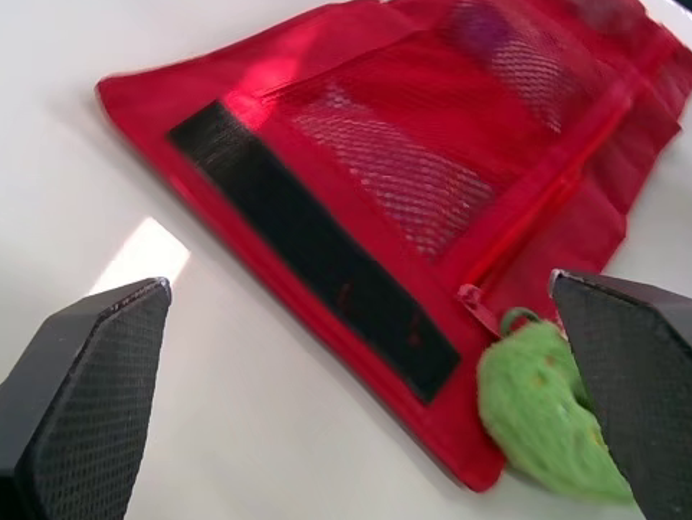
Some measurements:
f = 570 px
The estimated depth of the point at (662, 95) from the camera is 40.6 cm.
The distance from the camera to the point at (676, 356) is 7.1 cm.
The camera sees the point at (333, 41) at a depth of 26.4 cm.
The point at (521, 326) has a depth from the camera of 20.4 cm.
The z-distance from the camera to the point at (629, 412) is 8.3 cm.
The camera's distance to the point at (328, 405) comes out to 17.1 cm.
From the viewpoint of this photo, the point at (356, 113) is 23.8 cm away.
